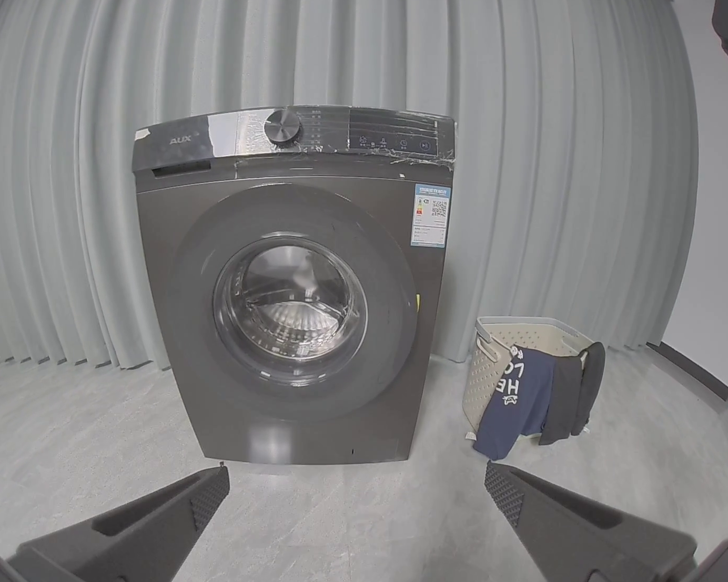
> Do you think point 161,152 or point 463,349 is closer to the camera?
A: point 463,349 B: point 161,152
B: point 161,152
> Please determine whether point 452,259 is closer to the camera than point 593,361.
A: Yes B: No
B: No
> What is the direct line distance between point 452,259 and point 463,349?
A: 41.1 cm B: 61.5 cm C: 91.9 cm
A: 41.1 cm
